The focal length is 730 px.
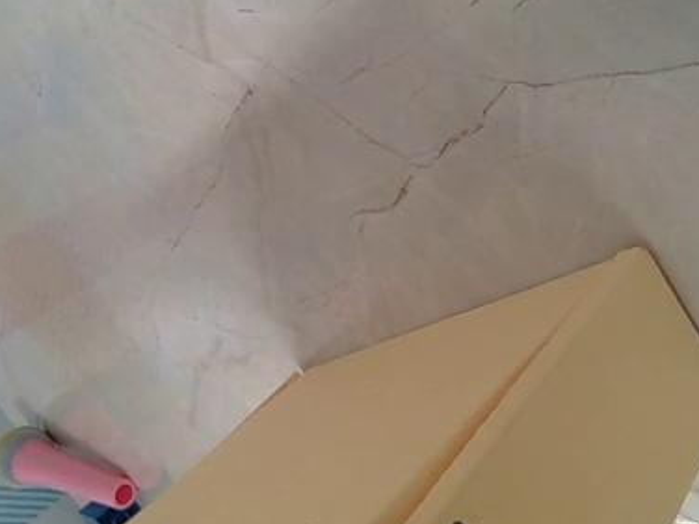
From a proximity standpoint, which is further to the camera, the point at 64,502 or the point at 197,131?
the point at 64,502

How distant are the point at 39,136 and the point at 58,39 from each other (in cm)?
6.5

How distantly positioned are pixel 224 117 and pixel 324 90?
46 mm

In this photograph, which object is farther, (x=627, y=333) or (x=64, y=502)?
(x=64, y=502)

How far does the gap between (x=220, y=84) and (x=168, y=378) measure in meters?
0.20

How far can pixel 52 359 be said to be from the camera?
494 millimetres

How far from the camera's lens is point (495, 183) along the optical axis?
0.544 feet

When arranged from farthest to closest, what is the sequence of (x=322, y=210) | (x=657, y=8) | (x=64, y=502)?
(x=64, y=502)
(x=322, y=210)
(x=657, y=8)

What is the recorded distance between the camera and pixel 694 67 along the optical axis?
12.5 centimetres

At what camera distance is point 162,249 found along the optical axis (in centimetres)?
29.5

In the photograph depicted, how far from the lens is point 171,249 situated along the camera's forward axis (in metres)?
0.29

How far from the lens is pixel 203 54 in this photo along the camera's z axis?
21.1 cm

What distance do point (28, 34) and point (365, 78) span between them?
15.9 centimetres

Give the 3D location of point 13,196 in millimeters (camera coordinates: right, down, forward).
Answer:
(-168, -33, 371)

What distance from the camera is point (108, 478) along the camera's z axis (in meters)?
0.54

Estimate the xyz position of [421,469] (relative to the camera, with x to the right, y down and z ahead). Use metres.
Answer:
(0.012, 0.034, 0.119)

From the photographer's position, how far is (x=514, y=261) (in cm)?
17.5

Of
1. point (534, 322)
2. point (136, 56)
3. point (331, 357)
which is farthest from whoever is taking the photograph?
point (331, 357)

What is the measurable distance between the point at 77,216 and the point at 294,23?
0.630 ft

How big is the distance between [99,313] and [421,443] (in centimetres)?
29.0

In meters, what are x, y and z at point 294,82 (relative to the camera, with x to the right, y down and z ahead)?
(-0.014, -0.046, 0.192)

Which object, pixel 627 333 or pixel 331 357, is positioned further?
pixel 331 357

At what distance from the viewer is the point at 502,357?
14.3 centimetres
